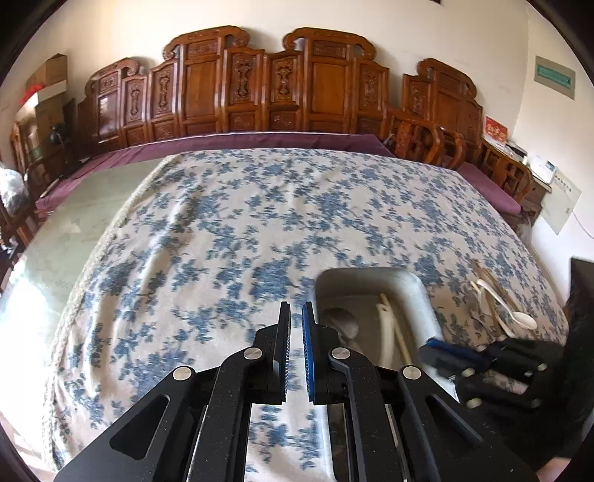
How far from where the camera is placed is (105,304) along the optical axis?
0.224 meters

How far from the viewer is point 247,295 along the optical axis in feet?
0.872

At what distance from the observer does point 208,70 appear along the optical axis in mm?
895

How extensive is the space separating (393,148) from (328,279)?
1.063 m

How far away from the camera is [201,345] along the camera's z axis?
0.215 metres

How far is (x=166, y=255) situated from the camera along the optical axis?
11.69 inches

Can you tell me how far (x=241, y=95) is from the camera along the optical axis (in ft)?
3.284

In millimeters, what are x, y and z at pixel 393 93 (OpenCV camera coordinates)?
(587, -962, 1043)

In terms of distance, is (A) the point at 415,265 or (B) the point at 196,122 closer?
(A) the point at 415,265

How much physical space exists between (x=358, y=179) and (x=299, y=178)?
0.460ft

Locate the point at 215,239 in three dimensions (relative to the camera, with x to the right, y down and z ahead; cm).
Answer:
(-12.2, -1.9, 32.9)

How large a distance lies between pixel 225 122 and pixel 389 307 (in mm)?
1248

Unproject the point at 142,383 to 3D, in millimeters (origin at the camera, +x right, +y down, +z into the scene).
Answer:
(-163, 139, 170)

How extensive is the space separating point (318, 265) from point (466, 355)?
0.216 meters

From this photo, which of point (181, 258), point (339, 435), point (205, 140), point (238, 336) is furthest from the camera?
point (205, 140)

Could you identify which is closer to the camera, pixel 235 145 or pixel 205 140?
pixel 235 145

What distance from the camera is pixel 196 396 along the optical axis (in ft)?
0.206

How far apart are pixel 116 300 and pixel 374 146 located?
1.169m

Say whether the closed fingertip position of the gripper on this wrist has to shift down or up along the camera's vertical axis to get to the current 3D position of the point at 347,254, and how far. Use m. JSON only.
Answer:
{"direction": "up", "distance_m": 0.031}

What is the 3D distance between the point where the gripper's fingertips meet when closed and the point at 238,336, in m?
0.127

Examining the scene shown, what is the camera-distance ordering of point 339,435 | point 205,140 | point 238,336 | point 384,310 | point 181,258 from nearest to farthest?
point 339,435
point 238,336
point 384,310
point 181,258
point 205,140

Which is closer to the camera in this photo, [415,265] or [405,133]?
[415,265]

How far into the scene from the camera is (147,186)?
437mm

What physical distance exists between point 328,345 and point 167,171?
22.99 inches

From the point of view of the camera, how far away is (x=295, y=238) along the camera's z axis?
0.342 metres

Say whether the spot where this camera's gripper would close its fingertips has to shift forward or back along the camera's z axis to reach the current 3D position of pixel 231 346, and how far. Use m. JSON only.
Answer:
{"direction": "forward", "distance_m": 0.088}

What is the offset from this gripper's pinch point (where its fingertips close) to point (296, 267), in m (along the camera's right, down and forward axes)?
(-0.001, -0.015, 0.171)
